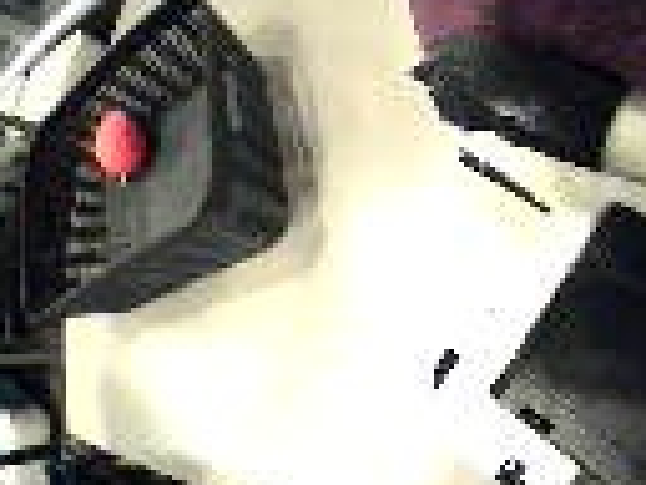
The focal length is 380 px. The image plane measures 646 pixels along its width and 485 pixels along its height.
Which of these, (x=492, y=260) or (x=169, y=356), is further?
(x=169, y=356)

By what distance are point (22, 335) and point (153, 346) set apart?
2286 millimetres

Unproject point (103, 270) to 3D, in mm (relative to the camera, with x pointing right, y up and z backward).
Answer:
(-208, -18, -339)

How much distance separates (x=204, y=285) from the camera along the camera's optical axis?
459 millimetres

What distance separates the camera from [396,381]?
327 mm

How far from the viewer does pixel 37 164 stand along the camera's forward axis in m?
0.53

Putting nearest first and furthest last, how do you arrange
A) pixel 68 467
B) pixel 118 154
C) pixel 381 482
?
pixel 381 482
pixel 118 154
pixel 68 467

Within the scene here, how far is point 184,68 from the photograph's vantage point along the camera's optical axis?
1.612ft

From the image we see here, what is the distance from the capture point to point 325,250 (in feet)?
1.28

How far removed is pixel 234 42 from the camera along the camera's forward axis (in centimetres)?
42.2

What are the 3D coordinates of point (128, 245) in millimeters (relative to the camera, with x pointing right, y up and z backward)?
(-284, 6, -538)

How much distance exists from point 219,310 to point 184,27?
34.2 cm

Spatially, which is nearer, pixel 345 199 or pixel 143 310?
pixel 345 199

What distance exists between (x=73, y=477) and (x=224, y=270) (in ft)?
4.18

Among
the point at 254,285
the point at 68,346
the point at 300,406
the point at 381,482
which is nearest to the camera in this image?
the point at 381,482

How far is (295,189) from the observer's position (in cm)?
42.2

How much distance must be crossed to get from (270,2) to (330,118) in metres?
0.24

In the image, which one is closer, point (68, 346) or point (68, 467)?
point (68, 346)

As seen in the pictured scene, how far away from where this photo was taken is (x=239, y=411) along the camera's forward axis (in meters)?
0.40

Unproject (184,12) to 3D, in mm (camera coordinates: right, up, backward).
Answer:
(-163, 274, -414)

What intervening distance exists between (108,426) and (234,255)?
0.38 m

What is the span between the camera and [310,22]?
1.539 feet

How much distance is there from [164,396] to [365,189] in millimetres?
368
